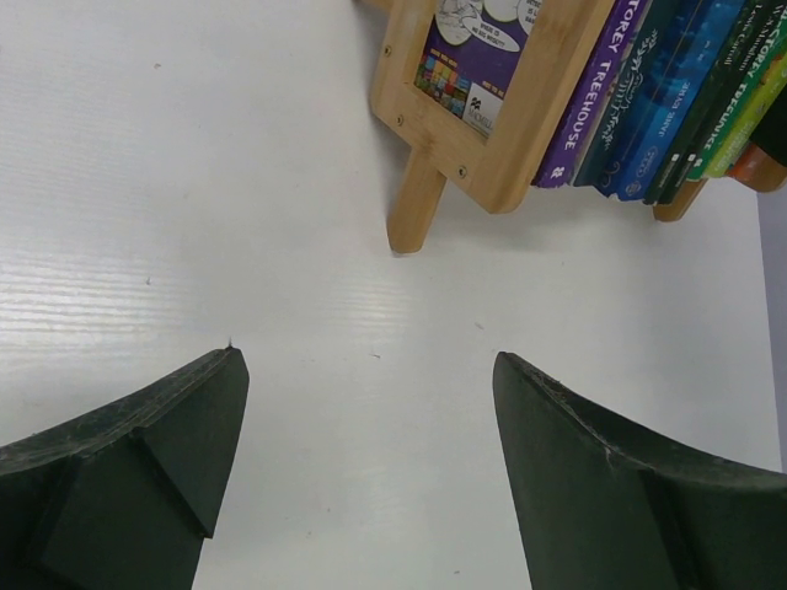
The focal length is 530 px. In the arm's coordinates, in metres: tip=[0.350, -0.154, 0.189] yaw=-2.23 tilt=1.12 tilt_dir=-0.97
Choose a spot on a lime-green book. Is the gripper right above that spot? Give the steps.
Lime-green book: at (777, 76)
Going straight down, the gripper lands at: (209, 368)
Error right in the picture ≈ 0.307 m
Error up in the picture ≈ 0.188 m
Picture right, in the arm's axes = (cos(yaw), sin(yaw)) = (cos(-2.23), sin(-2.23)) = (-0.612, -0.790)
Picture up, in the arm's axes = (-sin(yaw), cos(yaw)) = (0.790, -0.612)
Move = error right * picture right + error up * picture up = 0.307 * (-0.612, -0.790) + 0.188 * (0.790, -0.612) = (-0.039, -0.358) m
Target = tip + move = (0.350, -0.154) + (-0.039, -0.358) = (0.311, -0.512) m
Distance to move = sqrt((-0.039)^2 + (-0.358)^2) = 0.360 m
Lined up (within 0.02 m)? 0.360 >= 0.02, so no
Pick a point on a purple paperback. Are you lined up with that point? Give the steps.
Purple paperback: at (563, 154)
Going straight down, the gripper lands at: (209, 368)
Error right in the picture ≈ 0.146 m
Error up in the picture ≈ 0.113 m
Picture right, in the arm's axes = (cos(yaw), sin(yaw)) = (cos(-2.23), sin(-2.23)) = (-0.612, -0.790)
Picture up, in the arm's axes = (-sin(yaw), cos(yaw)) = (0.790, -0.612)
Move = error right * picture right + error up * picture up = 0.146 * (-0.612, -0.790) + 0.113 * (0.790, -0.612) = (0.000, -0.184) m
Target = tip + move = (0.350, -0.154) + (0.000, -0.184) = (0.350, -0.338) m
Distance to move = sqrt(0.000^2 + (-0.184)^2) = 0.184 m
Lined up (within 0.02 m)? 0.184 >= 0.02, so no
